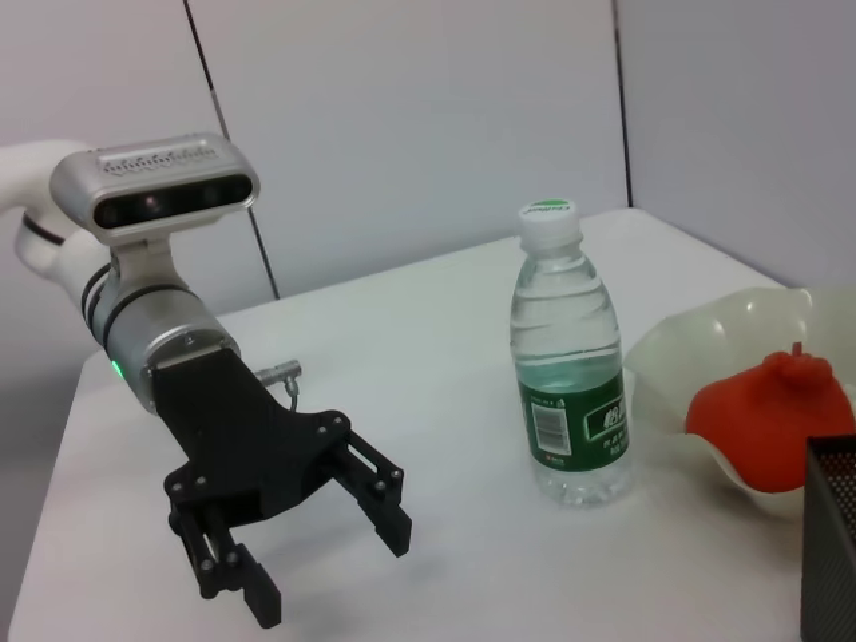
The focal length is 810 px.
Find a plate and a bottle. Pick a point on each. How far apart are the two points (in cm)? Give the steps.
Plate: at (722, 348), depth: about 55.1 cm
Bottle: at (569, 363), depth: about 43.6 cm
Gap in the image plane: about 12.2 cm
Depth gap = 55.1 - 43.6 = 11.5 cm
Total distance = sqrt(gap in the image plane^2 + depth gap^2) = sqrt(12.2^2 + 11.5^2) = 16.8 cm
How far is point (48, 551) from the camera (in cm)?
53.1
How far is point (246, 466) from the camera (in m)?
0.361
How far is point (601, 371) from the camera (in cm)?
44.1
